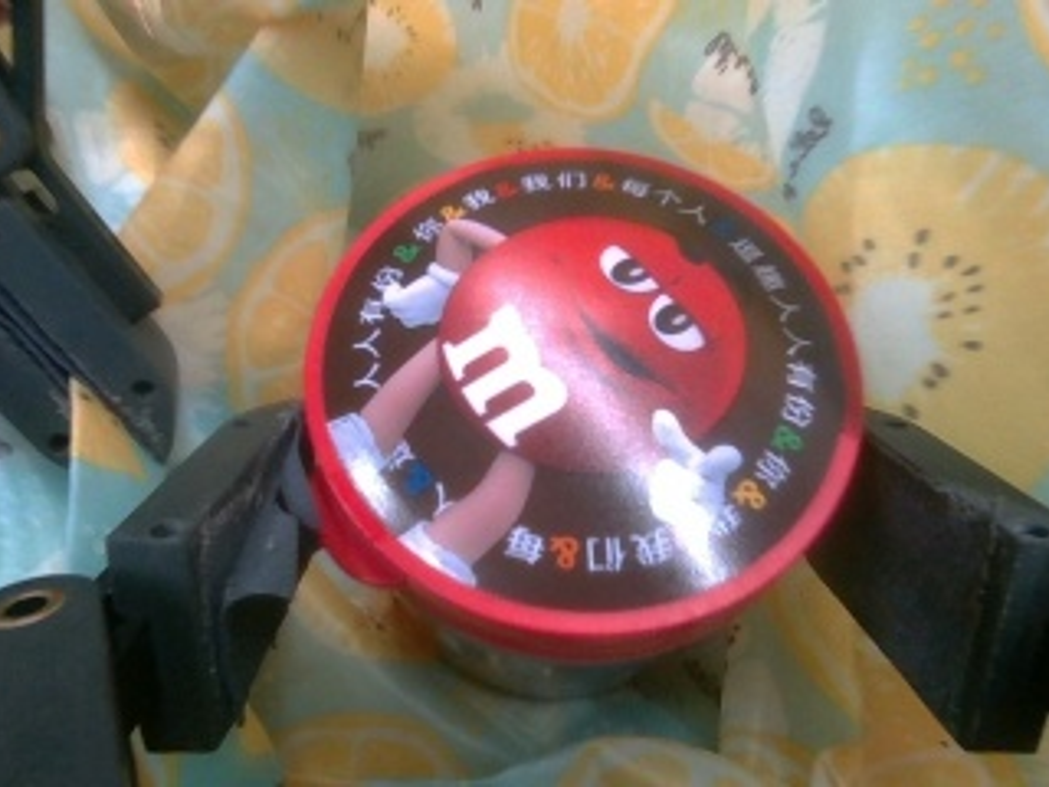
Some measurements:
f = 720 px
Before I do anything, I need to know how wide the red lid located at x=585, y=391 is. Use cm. Approximately 6 cm.
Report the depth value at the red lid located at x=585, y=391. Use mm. Close to 76 mm.
